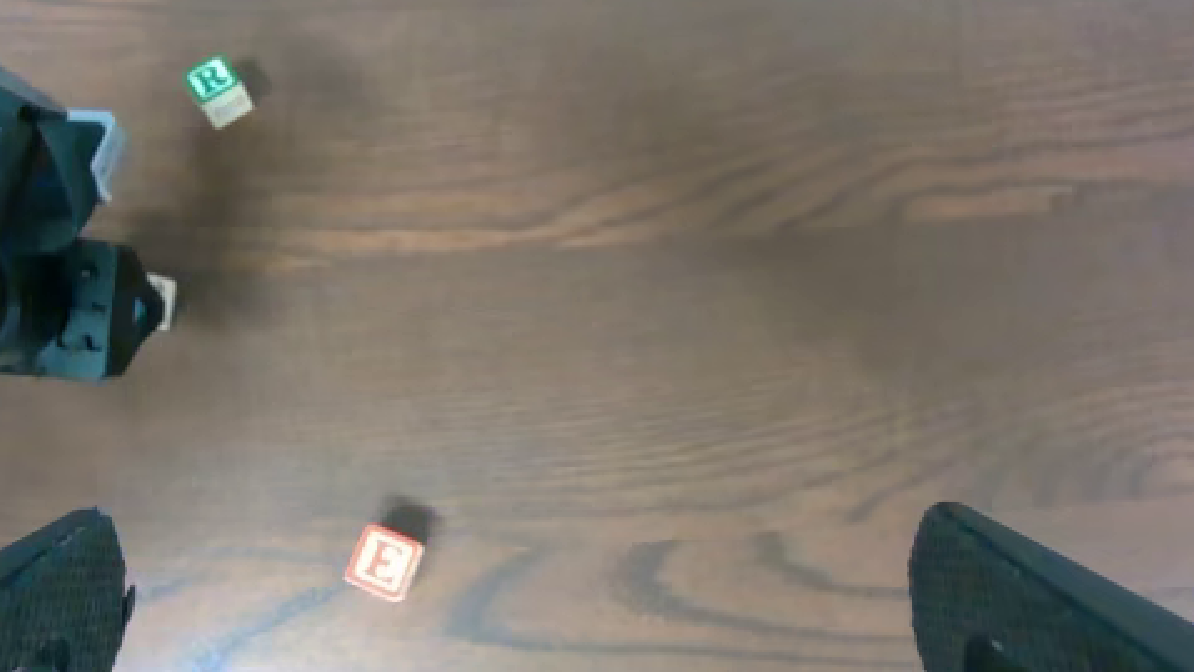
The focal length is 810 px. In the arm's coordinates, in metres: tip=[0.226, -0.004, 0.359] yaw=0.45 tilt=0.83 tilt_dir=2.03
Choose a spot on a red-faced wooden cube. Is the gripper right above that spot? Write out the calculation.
Red-faced wooden cube: at (388, 555)
Where the gripper would land: (514, 607)
Offset right in the image: about -0.065 m
Offset up in the image: about 0.024 m
Image right, in the arm's axes = (cos(yaw), sin(yaw)) = (cos(0.45), sin(0.45)) = (0.900, 0.435)
Image up, in the arm's axes = (-sin(yaw), cos(yaw)) = (-0.435, 0.900)
Move = offset right * image right + offset up * image up = -0.065 * (0.900, 0.435) + 0.024 * (-0.435, 0.900) = (-0.069, -0.007) m
New position = tip + move = (0.226, -0.004) + (-0.069, -0.007) = (0.157, -0.011) m
Distance to move = sqrt((-0.069)^2 + (-0.007)^2) = 0.069 m
Lined up (within 0.02 m)? 0.069 >= 0.02, so no
